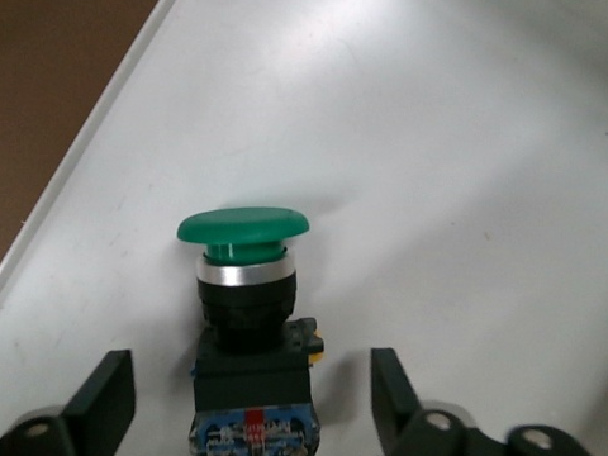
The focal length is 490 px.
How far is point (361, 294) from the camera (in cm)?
16.8
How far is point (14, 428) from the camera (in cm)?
10.9
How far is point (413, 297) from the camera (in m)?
0.169
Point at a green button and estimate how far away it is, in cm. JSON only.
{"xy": [240, 236], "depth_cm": 13.2}
